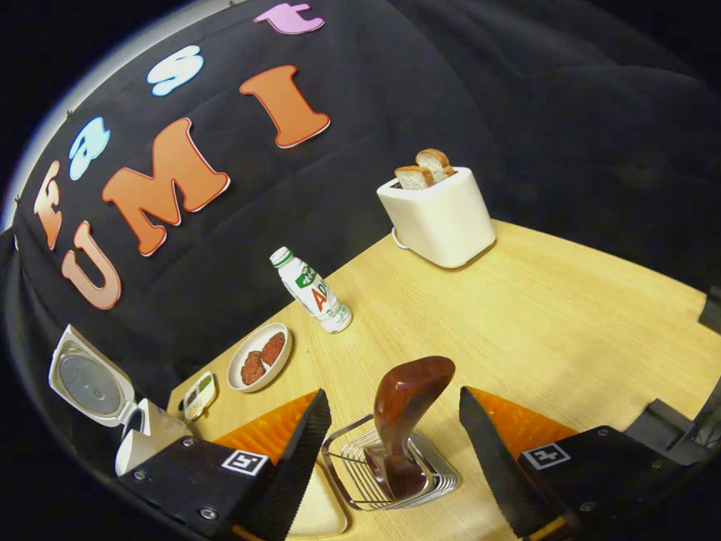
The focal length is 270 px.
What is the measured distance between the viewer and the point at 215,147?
21.21 inches

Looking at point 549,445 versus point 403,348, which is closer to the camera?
point 549,445

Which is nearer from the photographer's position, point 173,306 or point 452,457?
point 452,457

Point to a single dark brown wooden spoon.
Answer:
(407,422)

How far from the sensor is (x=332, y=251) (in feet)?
2.462

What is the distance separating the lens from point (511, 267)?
0.365m

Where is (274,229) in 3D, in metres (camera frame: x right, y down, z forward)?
(-0.231, -0.123, 0.681)

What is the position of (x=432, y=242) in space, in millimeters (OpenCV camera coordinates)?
(113, -51, 410)

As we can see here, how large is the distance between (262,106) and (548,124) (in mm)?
737

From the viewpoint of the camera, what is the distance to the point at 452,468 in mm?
174

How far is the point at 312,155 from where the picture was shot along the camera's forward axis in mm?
621

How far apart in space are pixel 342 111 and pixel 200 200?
45.1cm

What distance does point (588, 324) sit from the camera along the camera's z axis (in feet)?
0.701

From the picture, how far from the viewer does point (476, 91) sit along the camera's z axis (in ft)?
1.819

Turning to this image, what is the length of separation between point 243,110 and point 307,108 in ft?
0.557

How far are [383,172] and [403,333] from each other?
50.6 cm

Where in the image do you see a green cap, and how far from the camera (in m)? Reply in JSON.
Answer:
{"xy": [282, 257], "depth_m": 0.409}

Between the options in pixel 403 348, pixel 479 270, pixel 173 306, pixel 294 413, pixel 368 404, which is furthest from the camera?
pixel 173 306

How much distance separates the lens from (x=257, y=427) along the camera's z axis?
0.095m
